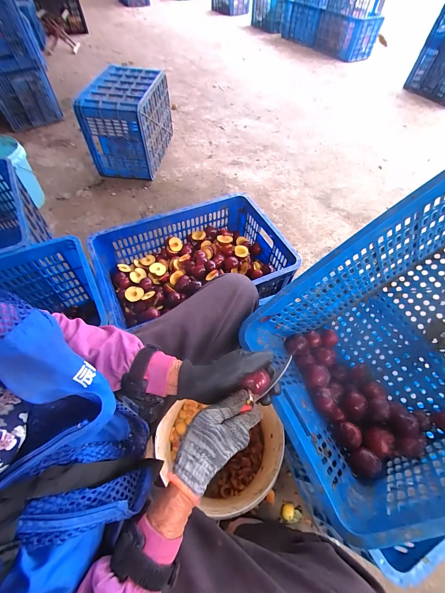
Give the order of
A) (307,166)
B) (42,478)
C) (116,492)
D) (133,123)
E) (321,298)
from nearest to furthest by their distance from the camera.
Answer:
(42,478) < (116,492) < (321,298) < (133,123) < (307,166)

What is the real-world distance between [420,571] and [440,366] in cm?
36.7

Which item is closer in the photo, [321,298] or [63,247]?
[321,298]

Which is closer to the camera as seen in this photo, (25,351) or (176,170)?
(25,351)

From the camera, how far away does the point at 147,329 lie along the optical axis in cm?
49.8

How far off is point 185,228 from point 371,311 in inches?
24.63

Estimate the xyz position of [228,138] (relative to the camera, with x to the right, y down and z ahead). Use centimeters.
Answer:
(4.3, -106.4, 172.8)

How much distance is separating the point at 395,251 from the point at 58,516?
26.80 inches

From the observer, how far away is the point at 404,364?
612mm

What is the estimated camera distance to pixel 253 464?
64.3 cm

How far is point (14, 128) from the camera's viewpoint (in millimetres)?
1778

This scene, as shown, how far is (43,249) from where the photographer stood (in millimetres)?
749

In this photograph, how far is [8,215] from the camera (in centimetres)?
110.5

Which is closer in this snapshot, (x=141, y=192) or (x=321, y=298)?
(x=321, y=298)

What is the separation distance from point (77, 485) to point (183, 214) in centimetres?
73.3

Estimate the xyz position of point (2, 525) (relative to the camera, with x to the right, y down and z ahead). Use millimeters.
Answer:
(-209, 218, 244)

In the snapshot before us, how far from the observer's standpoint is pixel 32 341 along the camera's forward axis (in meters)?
0.269

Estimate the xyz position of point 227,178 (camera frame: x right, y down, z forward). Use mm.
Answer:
(28, -680, 1480)

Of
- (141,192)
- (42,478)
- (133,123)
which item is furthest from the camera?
(141,192)

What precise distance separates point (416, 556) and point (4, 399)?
0.622 m

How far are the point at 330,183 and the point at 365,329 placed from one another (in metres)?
1.090

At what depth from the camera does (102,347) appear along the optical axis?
1.091 feet

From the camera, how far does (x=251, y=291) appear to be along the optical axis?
1.823 feet
